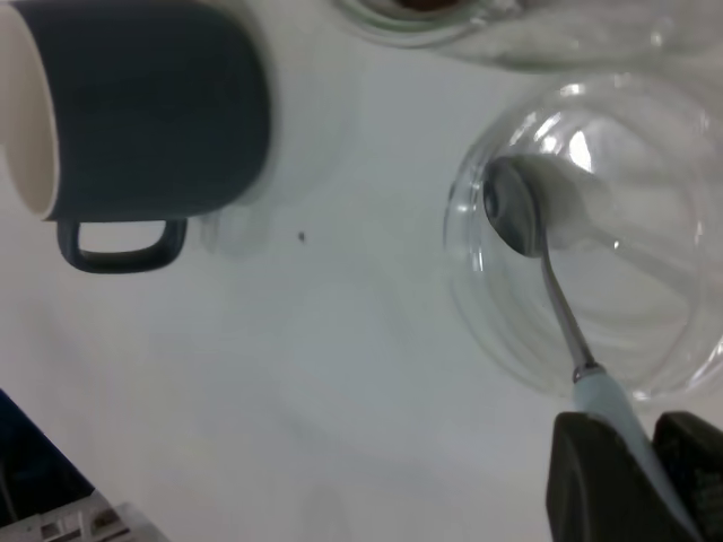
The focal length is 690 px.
The grey cup near (136, 107) is less than 60 centimetres from camera, true?
Yes.
Calculate the distance from the cup lid near (634, 148) to the grey cup near (136, 107). Give it in cm. Round it. Say it as you would aloud.
Seventeen centimetres.
Which is at less depth: the point at (214, 519) or the cup lid near (634, 148)?
The cup lid near (634, 148).
the depth at the point at (510, 517) (cm)? Round it. Say it as you would aloud.
Twenty-three centimetres.
Check whether the distance from the camera to the point at (251, 396) is below 20 centimetres.
No.
How far is the point at (72, 121) from me, looking through this camera (cm)? Round it. Say it as you would aloud.
Twenty-three centimetres.
